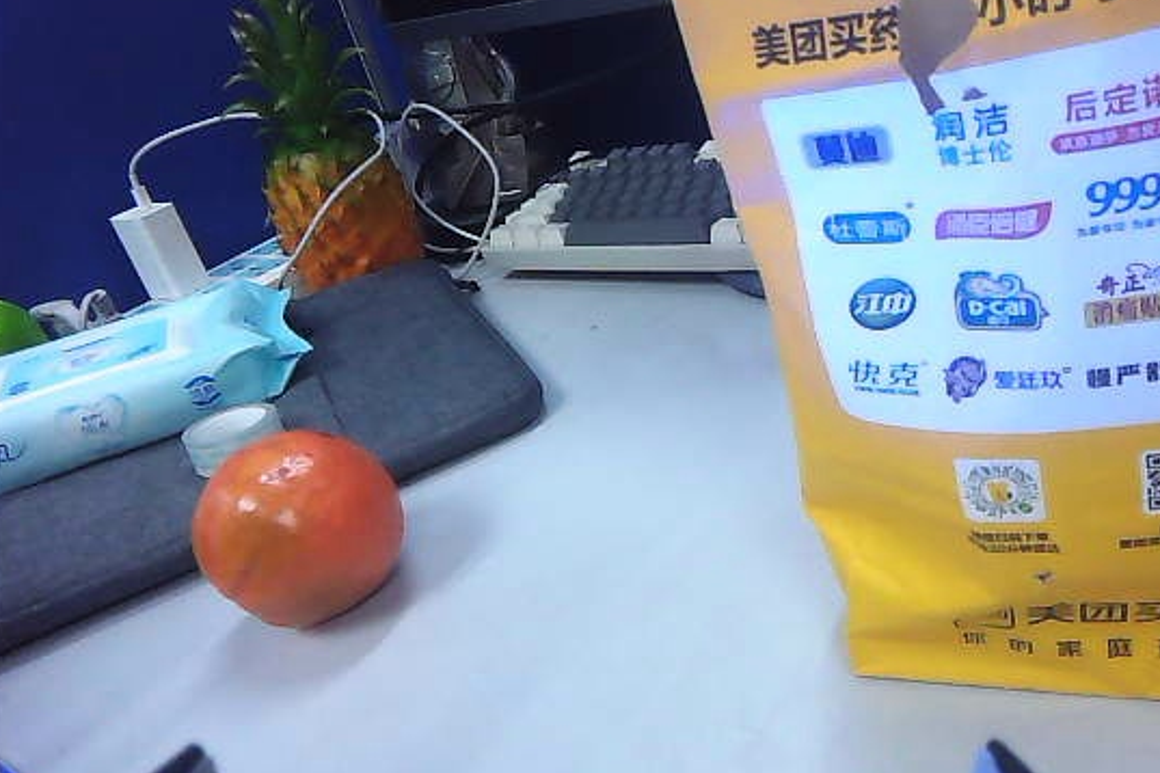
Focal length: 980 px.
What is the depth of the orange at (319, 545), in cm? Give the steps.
Actual size: about 7.9 cm
Edges: (230, 456), (370, 597)
Apparent size = sqrt((370 - 230)^2 + (597 - 456)^2) = 199 px
Depth = focal length * actual size / apparent size = 980 * 7.9 / 199 = 38.9 cm
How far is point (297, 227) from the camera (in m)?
0.723
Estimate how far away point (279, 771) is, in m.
0.345
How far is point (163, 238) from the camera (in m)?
0.746
